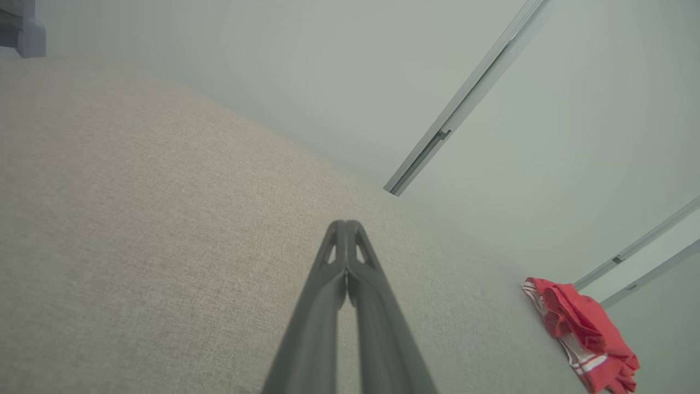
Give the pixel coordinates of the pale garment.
not in this picture
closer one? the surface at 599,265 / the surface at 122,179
the surface at 122,179
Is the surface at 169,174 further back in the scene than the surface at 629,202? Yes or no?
no
